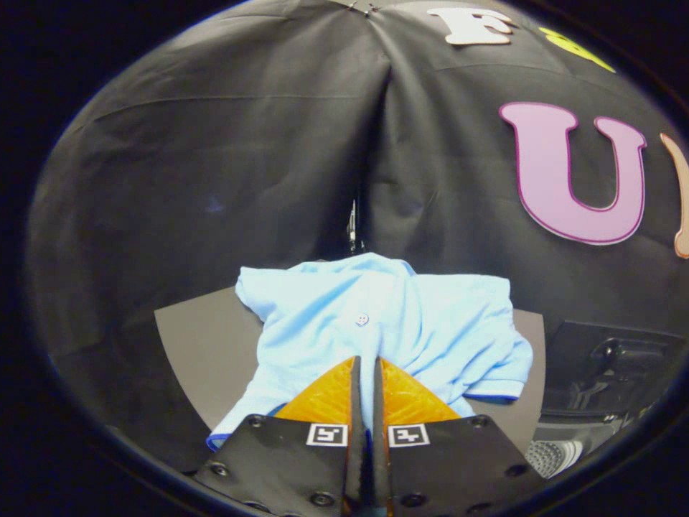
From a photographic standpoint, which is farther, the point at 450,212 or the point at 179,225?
the point at 450,212

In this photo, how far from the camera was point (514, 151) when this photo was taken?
304mm

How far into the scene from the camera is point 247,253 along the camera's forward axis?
1.169ft

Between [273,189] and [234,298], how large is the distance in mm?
194

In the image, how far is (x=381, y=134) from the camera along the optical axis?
44.0 centimetres

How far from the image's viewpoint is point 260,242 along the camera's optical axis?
36.3 centimetres

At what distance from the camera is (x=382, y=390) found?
0.093 m

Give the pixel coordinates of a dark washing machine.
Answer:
(603, 365)

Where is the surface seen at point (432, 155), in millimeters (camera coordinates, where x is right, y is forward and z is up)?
(173, 419, 248)

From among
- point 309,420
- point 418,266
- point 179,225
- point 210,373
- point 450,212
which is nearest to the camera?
point 309,420

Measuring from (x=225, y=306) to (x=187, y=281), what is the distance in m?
0.113

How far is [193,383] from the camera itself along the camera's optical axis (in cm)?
13.8

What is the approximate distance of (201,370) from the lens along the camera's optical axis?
0.154 m

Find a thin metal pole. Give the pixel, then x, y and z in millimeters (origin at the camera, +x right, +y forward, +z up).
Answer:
(352, 226), at (16, 522, 82)

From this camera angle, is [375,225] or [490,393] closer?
[490,393]

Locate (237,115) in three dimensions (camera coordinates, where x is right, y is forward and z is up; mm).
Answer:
(-169, 260, 244)

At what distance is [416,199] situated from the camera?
1.535 feet

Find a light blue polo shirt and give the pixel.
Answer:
[413,323]

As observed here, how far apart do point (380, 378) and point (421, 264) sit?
1.443ft

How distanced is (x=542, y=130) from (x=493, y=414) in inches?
18.86
